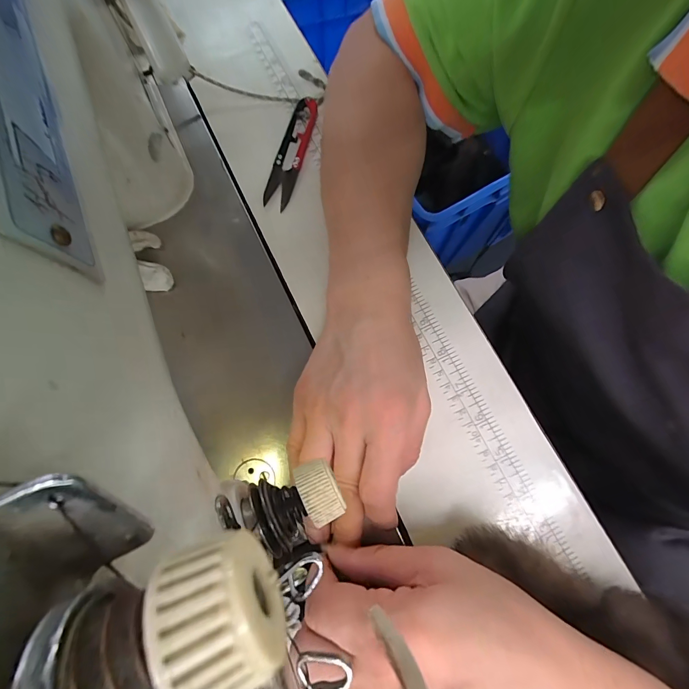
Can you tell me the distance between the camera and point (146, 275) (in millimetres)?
272

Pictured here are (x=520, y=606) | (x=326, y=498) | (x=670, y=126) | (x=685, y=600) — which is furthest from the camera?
(x=685, y=600)

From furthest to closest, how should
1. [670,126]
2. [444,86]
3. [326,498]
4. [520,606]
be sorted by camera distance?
[444,86] > [670,126] > [520,606] > [326,498]

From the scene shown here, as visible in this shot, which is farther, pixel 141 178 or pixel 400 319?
pixel 141 178

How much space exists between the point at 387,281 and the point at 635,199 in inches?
5.64

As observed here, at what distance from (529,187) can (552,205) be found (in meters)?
0.033

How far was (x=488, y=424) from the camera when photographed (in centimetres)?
25.2

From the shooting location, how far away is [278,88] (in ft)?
1.120

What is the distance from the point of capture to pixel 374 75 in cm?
25.7

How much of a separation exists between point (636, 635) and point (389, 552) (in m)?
0.130

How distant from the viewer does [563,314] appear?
0.257m

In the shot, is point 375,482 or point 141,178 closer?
point 375,482

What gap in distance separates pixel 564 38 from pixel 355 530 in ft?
0.984

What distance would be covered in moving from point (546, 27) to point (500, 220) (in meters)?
0.758

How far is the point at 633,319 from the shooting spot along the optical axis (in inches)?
8.24

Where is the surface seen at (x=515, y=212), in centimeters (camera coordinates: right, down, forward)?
(14.4, -11.1, 30.7)

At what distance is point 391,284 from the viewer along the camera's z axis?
23.1 centimetres

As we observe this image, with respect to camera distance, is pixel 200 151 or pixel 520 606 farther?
pixel 200 151

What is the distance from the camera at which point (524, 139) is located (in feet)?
0.825

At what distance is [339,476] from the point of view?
0.204 m

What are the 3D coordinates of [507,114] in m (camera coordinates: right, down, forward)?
(0.110, -0.155, 0.246)

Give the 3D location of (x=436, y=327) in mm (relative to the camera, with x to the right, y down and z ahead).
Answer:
(68, -12, 271)

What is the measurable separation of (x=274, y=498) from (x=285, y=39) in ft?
2.023
